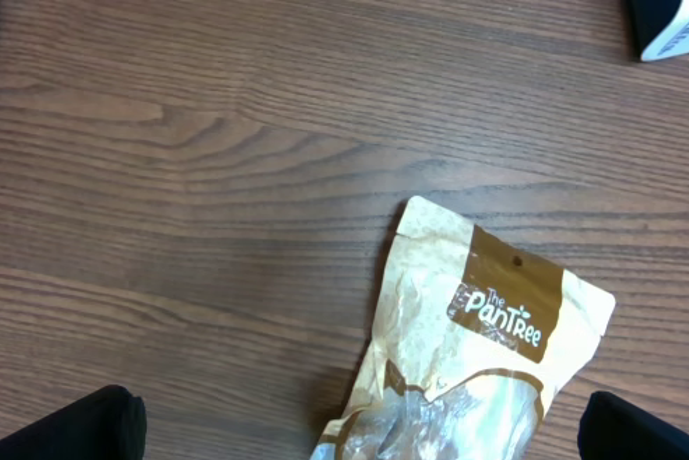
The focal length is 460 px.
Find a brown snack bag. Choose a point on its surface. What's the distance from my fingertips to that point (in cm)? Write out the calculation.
Where the fingertips would meet: at (349, 413), depth: about 9.5 cm
Brown snack bag: at (489, 319), depth: about 26.0 cm
Forward = object depth - fingertip depth = 26.0 - 9.5 = 16.5 cm
Right of the fingertips: about 7.9 cm
Down from the fingertips: about 0.4 cm
Straight-line distance = sqrt(forward^2 + right^2 + down^2) = sqrt(16.5^2 + 7.9^2 + 0.4^2) = 18.3 cm
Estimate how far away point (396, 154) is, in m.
0.30
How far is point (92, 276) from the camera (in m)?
0.30
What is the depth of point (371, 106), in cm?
29.7
